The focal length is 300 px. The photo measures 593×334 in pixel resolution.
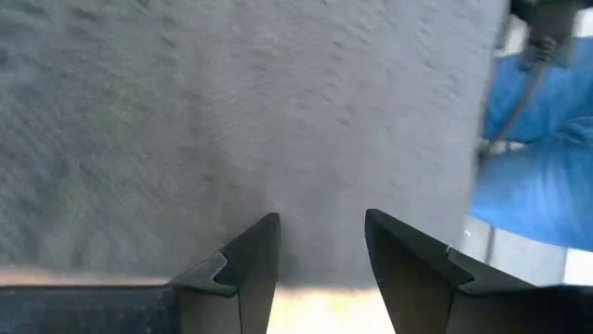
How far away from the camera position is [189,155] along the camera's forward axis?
99 millimetres

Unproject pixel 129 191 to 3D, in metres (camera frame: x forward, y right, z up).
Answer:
(0.090, -0.051, -0.007)

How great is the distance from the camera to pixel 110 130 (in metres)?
0.086

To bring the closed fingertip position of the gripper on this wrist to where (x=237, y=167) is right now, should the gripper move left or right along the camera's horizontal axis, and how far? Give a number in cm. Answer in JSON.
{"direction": "left", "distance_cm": 3.2}

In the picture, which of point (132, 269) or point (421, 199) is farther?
point (421, 199)

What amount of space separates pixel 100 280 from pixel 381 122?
0.128 m

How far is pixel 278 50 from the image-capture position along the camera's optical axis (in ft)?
0.373

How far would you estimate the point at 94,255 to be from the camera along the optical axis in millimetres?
87

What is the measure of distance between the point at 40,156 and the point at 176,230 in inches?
1.65

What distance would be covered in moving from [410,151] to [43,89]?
0.153 meters

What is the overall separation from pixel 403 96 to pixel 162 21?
115 millimetres

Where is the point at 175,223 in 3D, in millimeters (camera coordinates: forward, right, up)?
(98, -41, -17)

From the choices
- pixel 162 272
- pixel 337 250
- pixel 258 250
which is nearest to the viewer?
pixel 258 250

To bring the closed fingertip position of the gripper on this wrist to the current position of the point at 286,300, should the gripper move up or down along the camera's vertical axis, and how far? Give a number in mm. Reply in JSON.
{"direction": "down", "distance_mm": 35}

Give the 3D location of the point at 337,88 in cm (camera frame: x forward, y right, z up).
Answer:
(13.1, 1.7, 3.5)

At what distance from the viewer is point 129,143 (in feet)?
0.293

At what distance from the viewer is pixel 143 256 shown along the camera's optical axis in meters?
0.094

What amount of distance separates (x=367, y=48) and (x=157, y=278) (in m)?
0.127

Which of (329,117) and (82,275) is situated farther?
(329,117)

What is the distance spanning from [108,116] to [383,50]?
0.390ft

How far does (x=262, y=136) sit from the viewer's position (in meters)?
0.113

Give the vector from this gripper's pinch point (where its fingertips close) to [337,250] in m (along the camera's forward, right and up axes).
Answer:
(0.029, 0.008, -0.018)

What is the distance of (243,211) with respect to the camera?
4.38 inches

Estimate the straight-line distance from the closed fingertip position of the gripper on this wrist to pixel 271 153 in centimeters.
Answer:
3.3

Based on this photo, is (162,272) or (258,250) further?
(162,272)

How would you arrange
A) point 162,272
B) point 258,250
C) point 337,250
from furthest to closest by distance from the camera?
1. point 337,250
2. point 162,272
3. point 258,250

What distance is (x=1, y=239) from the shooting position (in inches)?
3.00
